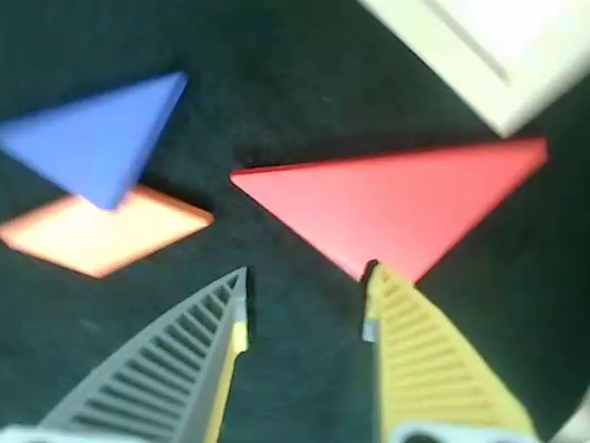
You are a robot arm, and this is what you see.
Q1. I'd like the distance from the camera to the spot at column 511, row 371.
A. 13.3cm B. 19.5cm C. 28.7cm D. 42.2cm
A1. B

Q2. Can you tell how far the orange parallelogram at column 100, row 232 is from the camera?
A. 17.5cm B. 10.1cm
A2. A

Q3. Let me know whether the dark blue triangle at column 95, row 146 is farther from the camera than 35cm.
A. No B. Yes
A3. A

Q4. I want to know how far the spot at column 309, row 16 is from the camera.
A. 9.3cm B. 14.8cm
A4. B

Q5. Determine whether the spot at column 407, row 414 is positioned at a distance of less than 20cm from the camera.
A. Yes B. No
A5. A

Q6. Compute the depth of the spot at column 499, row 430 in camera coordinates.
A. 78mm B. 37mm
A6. A

